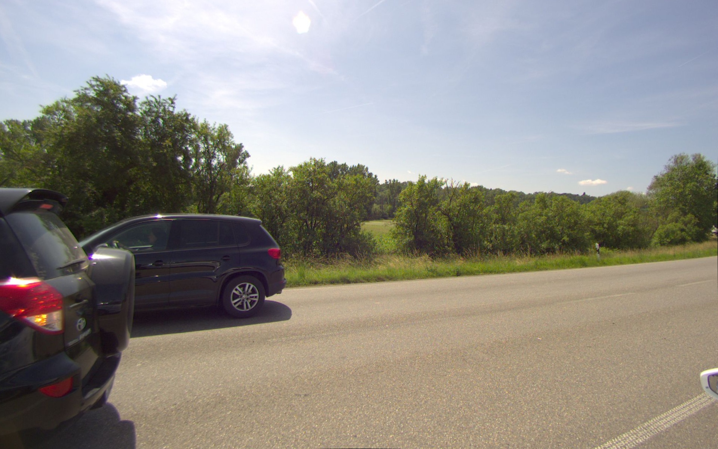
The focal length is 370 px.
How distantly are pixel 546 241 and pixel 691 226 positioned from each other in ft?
150

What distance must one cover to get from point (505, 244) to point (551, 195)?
7.17 meters

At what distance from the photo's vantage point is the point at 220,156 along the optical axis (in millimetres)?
18424

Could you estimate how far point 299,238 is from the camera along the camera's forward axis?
21.3 ft

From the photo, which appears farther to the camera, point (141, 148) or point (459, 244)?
point (459, 244)

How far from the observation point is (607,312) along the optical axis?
6.66 m

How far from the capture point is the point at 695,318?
639cm

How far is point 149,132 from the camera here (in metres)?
16.0

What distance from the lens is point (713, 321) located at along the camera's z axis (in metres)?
6.13

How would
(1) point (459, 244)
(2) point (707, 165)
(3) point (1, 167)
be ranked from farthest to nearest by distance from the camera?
1. (2) point (707, 165)
2. (1) point (459, 244)
3. (3) point (1, 167)

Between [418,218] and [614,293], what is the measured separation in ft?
47.9

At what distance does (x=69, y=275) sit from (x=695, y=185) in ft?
262

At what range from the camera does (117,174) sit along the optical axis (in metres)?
14.1

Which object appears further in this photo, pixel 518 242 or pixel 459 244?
pixel 518 242

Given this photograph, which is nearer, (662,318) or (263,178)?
(662,318)

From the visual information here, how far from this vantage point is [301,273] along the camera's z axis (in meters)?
6.56

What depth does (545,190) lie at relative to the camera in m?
31.1

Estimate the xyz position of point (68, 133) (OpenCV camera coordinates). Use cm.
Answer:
(-1029, -318, 1293)

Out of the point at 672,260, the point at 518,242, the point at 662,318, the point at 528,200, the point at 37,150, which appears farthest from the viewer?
the point at 528,200

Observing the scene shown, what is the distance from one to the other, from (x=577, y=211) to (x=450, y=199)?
11480 millimetres

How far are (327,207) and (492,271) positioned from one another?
9.32m

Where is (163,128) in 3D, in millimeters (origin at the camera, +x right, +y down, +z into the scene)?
(-8186, -3916, 15183)

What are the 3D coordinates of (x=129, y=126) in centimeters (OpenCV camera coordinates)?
(-906, -378, 1435)
